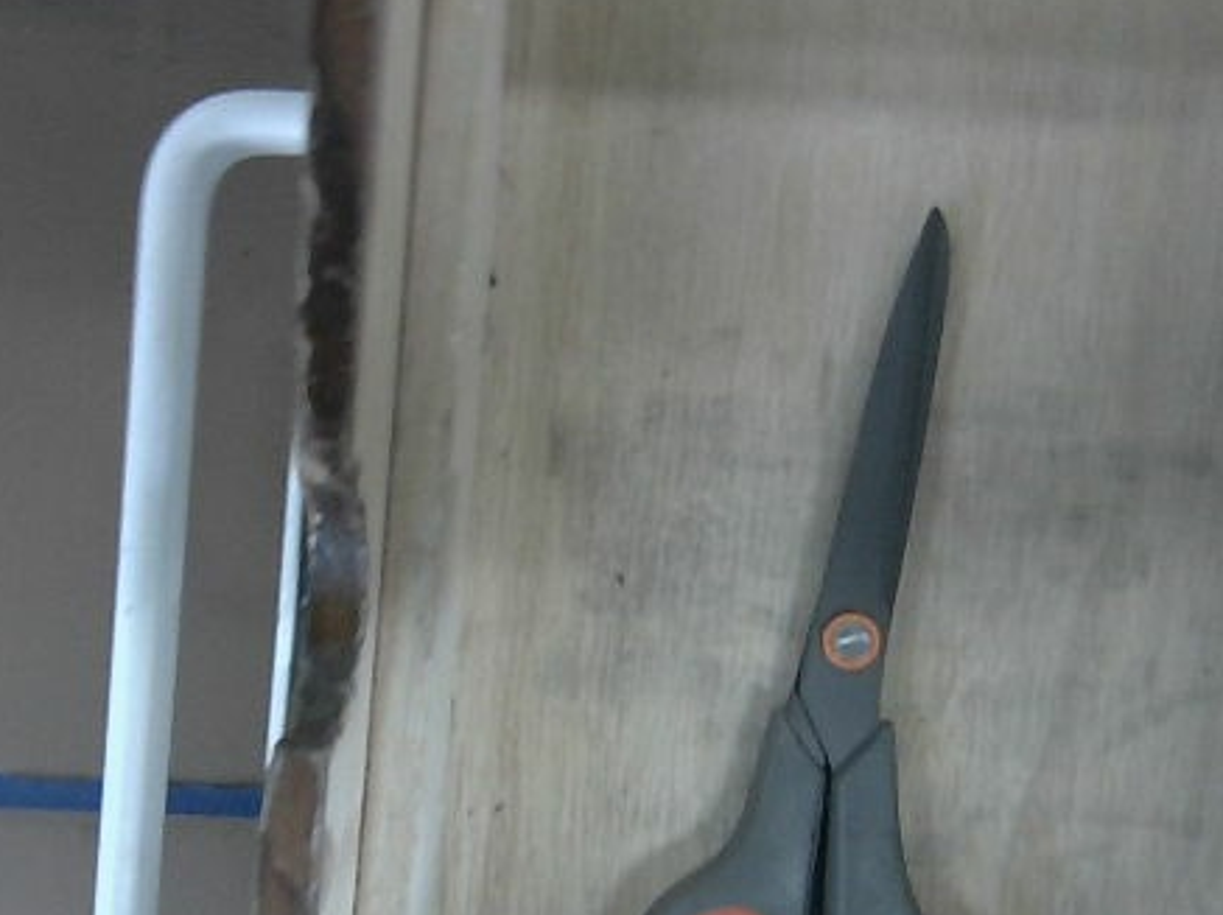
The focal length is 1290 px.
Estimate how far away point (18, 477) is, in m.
0.362
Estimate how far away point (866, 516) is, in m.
0.238
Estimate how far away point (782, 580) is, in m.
0.243
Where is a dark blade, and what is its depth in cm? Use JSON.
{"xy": [860, 580], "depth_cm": 23.7}
